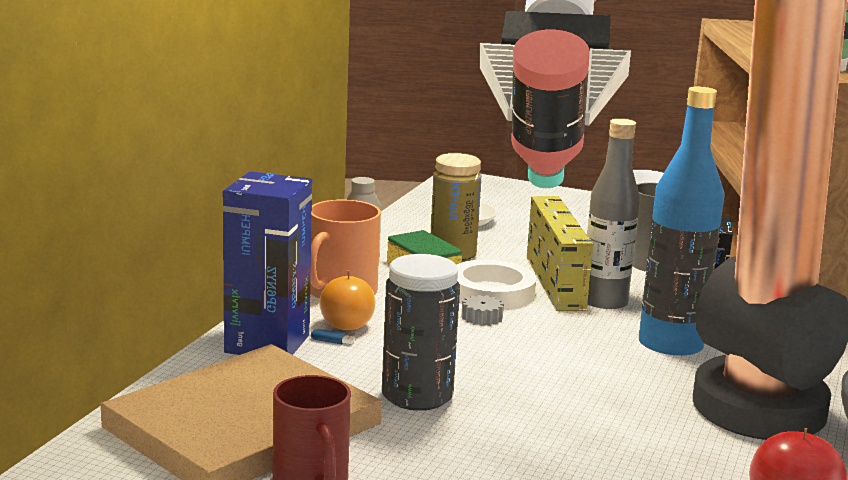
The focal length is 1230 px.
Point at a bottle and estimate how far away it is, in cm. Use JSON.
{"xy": [549, 102], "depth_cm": 95.0}
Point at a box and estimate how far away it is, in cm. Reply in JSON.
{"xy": [219, 416], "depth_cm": 116.8}
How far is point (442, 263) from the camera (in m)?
1.243
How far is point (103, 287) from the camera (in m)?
1.533
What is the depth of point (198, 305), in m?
1.762
